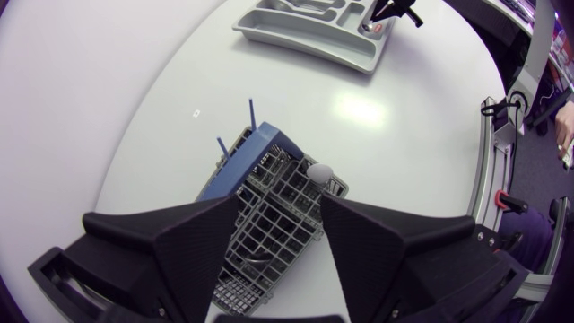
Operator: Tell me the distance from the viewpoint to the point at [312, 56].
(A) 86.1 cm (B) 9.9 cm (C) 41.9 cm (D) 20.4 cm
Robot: (C)
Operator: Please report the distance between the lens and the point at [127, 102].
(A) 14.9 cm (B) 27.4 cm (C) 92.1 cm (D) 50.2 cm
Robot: (D)
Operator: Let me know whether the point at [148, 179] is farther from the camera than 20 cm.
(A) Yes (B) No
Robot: (A)
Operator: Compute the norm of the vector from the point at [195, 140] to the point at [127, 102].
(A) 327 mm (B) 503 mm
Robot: (A)
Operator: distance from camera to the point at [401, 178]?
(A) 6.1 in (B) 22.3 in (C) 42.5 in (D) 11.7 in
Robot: (D)
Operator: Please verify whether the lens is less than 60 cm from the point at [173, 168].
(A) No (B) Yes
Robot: (B)
